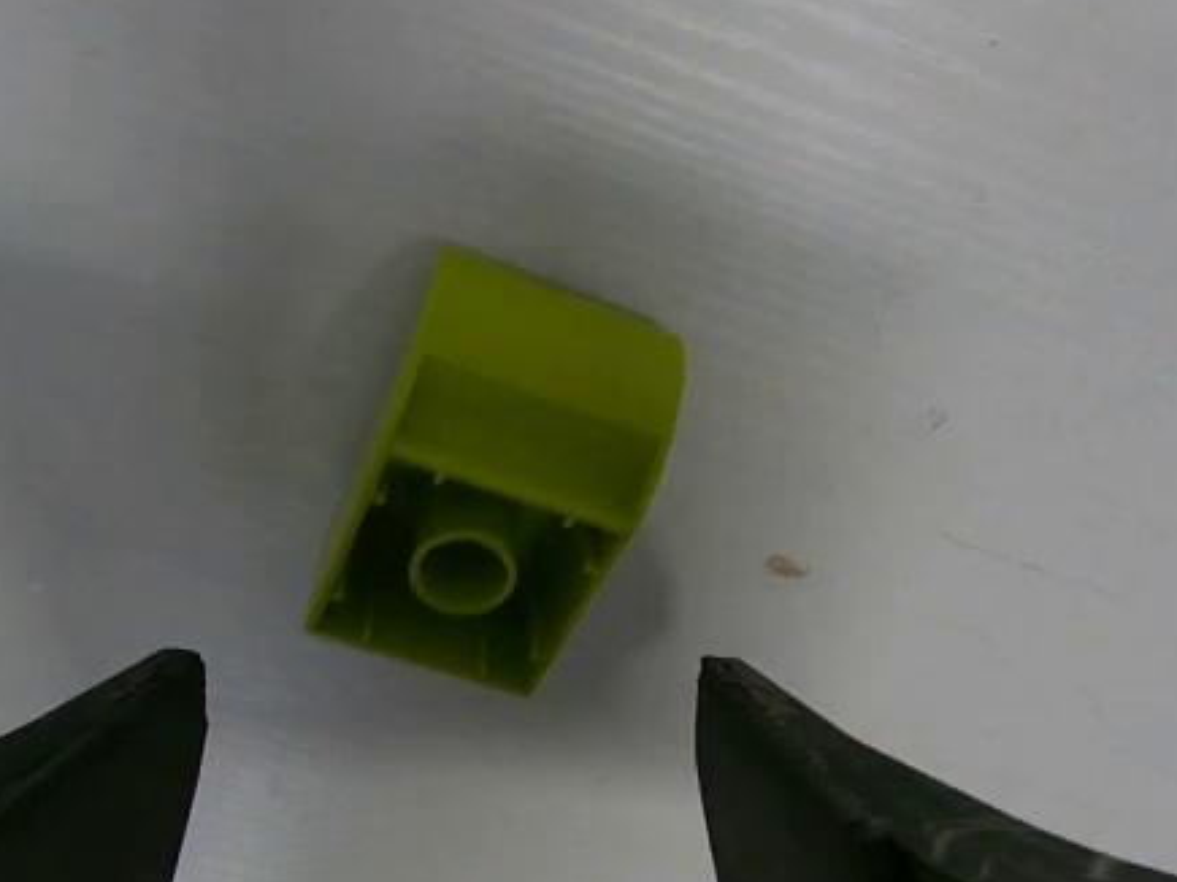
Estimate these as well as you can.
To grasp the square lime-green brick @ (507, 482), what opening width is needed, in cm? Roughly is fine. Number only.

3

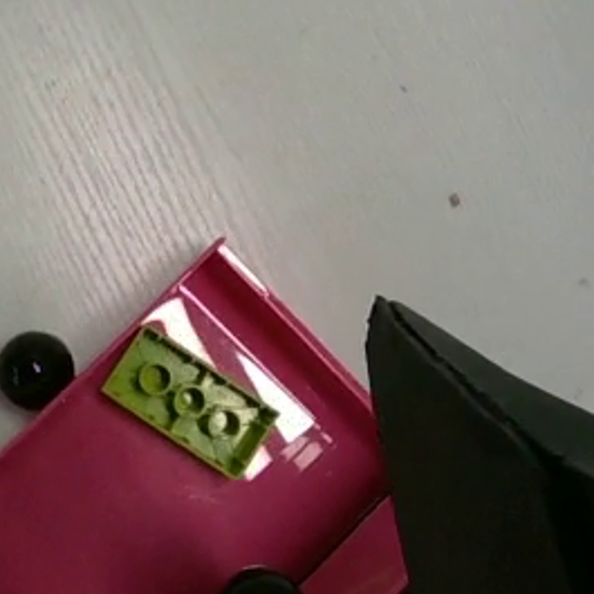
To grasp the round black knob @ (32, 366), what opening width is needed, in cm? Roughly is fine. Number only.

3

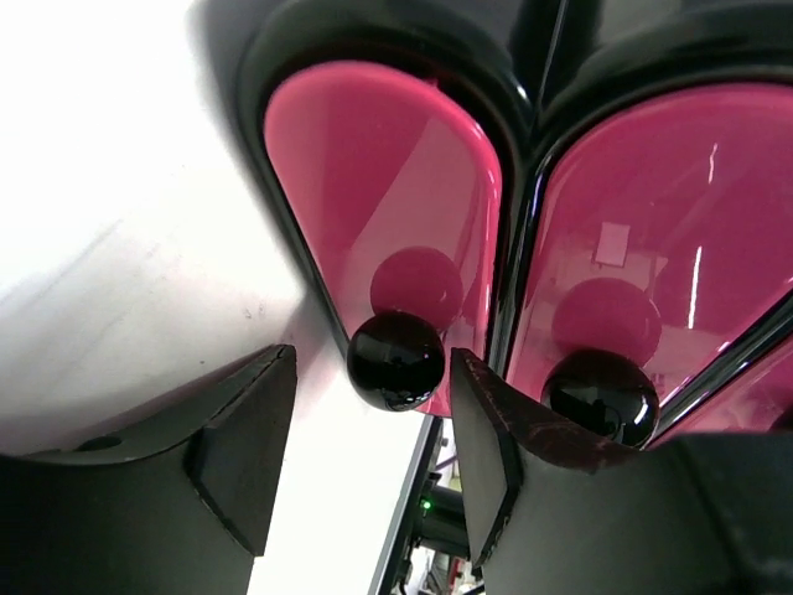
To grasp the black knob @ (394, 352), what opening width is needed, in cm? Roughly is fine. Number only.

3

